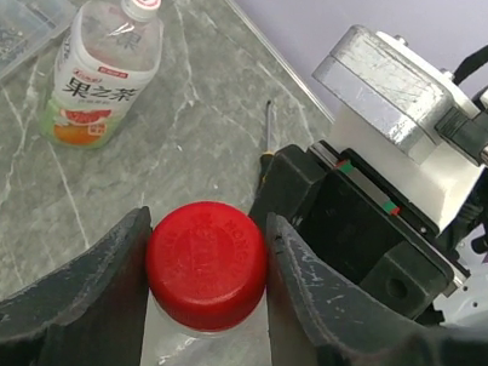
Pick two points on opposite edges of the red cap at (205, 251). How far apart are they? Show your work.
Physical span: about 3.2 cm
Edge pixels: (205, 201), (205, 330)
Span in the image = 330 - 201 = 129 px
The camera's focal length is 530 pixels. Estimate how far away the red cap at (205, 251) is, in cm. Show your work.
Distance from the camera = focal length * physical span / span in the image = 530 * 3.2 / 129 = 13.1 cm
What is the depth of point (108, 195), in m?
0.593
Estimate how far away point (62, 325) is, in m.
0.072
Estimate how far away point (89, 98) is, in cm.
50.3
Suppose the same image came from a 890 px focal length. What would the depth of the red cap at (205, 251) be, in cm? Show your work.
Distance from the camera = focal length * physical span / span in the image = 890 * 3.2 / 129 = 22.1 cm
